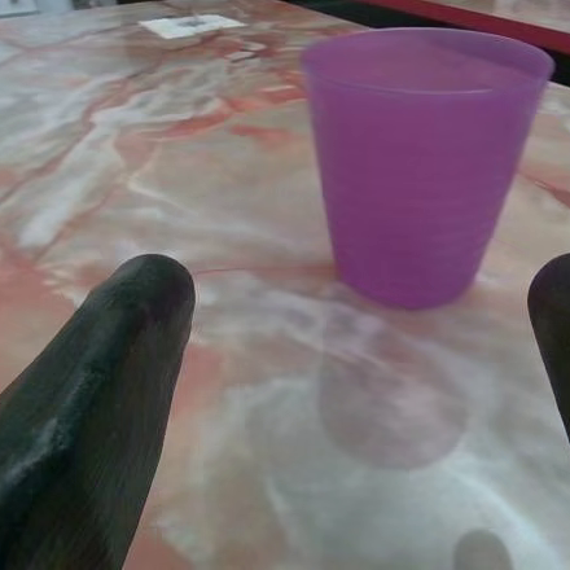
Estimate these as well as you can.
Prompt: Quick check: width of the purple cup located at (425,162)?
Response: 6.1 cm

Prompt: How long do you think the purple cup located at (425,162) is?
Response: 9.4 cm

Prompt: How far is the purple cup located at (425,162) from where the picture was taken?
Response: 14.3 cm

